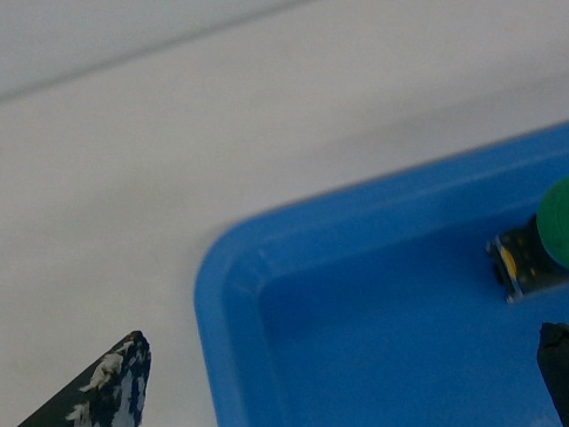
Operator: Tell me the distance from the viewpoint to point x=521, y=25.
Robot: Roughly 28 cm from the viewpoint.
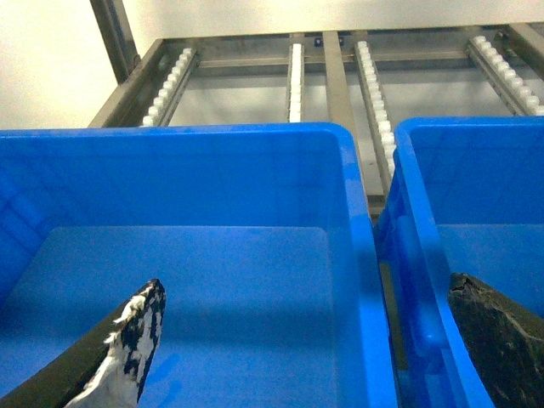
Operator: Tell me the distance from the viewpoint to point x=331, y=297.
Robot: Roughly 40 cm from the viewpoint.
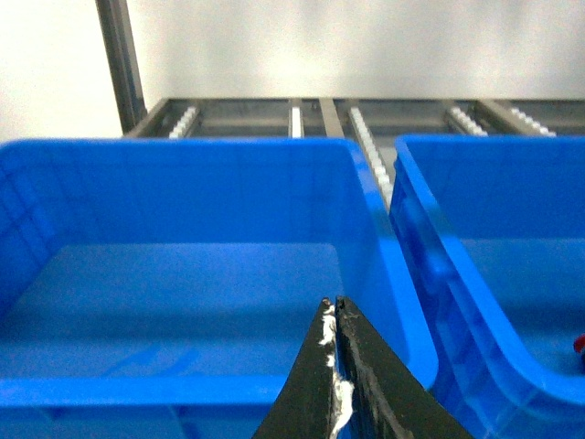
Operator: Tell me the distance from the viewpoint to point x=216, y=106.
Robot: Roughly 102 cm from the viewpoint.
